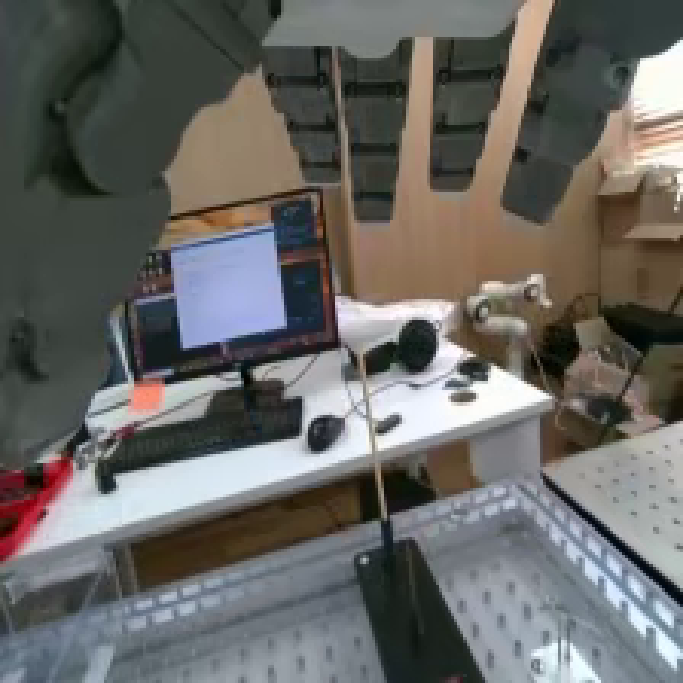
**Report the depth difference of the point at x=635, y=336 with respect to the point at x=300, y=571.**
about 71.5 inches

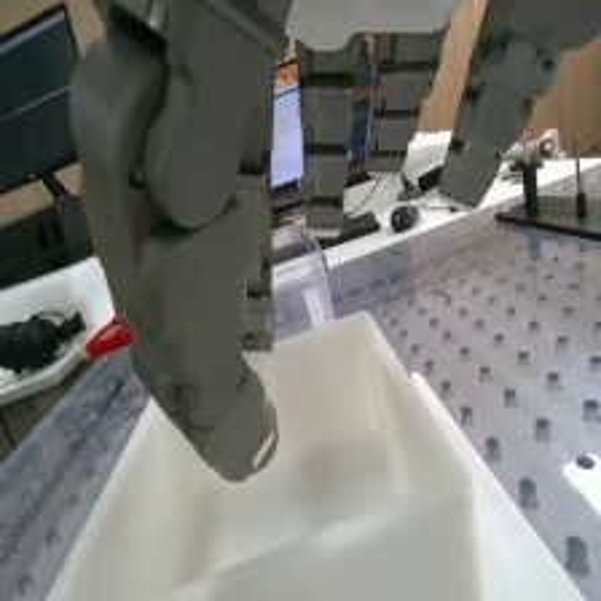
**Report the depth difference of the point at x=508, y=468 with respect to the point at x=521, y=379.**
about -1.7 inches

